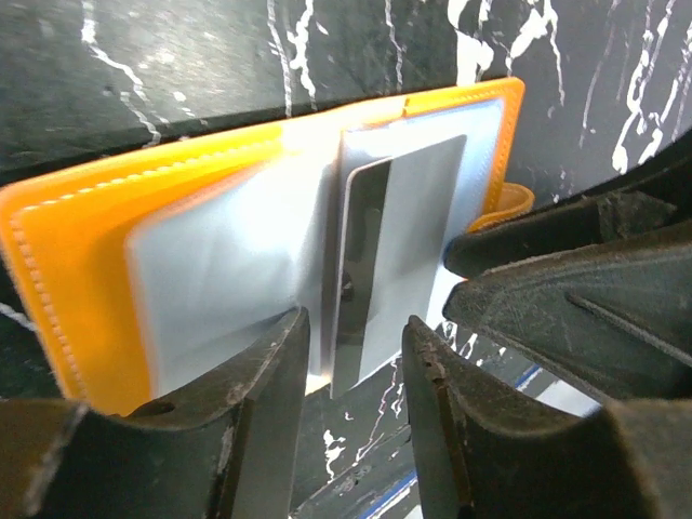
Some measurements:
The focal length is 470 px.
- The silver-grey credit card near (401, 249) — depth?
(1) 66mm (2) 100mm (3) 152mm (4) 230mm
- (3) 152mm
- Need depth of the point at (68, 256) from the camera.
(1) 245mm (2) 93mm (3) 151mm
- (2) 93mm
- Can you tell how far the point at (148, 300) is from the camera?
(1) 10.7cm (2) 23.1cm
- (1) 10.7cm
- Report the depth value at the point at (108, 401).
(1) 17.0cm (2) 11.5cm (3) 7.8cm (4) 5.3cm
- (2) 11.5cm
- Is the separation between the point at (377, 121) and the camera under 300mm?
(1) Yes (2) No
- (1) Yes
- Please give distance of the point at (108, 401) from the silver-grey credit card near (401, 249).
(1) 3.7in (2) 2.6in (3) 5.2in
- (1) 3.7in
